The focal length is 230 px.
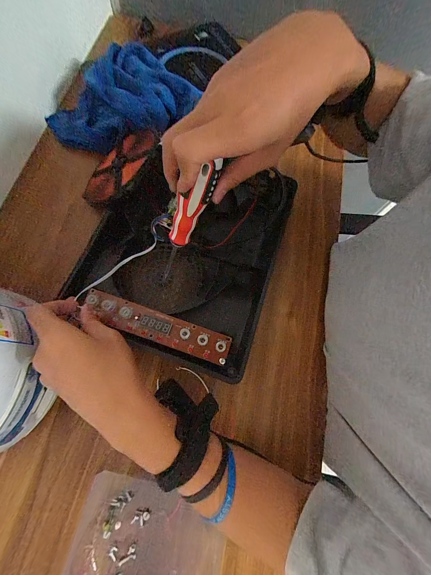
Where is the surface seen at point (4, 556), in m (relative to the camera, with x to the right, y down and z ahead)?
(-0.264, 0.336, 0.291)

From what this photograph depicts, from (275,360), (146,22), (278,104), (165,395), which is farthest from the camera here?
(146,22)

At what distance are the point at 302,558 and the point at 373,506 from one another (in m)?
0.078

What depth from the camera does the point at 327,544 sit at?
0.204 m

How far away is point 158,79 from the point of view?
43.7cm

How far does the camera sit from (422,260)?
221mm

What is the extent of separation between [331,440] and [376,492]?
10.2 centimetres

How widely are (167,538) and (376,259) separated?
0.434 metres

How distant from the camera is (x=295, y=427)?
334mm

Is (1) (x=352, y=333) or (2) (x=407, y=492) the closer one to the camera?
(2) (x=407, y=492)

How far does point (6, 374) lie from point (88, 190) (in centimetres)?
31.9

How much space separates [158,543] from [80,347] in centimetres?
28.3

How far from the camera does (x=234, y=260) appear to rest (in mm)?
388

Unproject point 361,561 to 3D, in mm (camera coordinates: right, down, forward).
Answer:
(117, 219, 186)

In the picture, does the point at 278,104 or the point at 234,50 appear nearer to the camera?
the point at 278,104

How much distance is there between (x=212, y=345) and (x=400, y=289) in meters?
0.221

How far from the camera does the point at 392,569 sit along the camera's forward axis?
172 millimetres

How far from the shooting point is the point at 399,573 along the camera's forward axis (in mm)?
169

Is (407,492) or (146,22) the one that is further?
(146,22)

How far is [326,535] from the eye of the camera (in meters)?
0.209

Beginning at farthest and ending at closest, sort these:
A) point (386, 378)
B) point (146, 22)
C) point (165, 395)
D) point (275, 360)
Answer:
1. point (146, 22)
2. point (275, 360)
3. point (165, 395)
4. point (386, 378)

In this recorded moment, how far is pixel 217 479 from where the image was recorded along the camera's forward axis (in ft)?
0.707

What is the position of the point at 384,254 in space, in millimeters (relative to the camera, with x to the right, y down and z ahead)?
(199, -39, 275)
